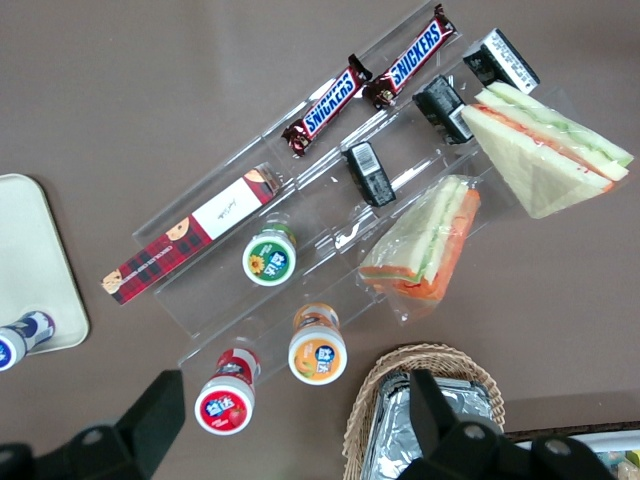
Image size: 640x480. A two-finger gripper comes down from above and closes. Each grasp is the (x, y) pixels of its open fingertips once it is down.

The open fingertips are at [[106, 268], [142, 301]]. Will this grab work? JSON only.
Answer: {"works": false, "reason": "off_balance"}

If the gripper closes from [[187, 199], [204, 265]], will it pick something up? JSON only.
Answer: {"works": true}

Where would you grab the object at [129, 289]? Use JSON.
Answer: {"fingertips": [[178, 214], [209, 253]]}

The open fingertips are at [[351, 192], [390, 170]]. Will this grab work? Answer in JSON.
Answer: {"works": true}

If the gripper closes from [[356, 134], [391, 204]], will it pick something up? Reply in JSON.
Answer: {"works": false, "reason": "blocked"}

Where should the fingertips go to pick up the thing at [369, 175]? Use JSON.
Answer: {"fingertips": [[347, 184], [387, 163]]}

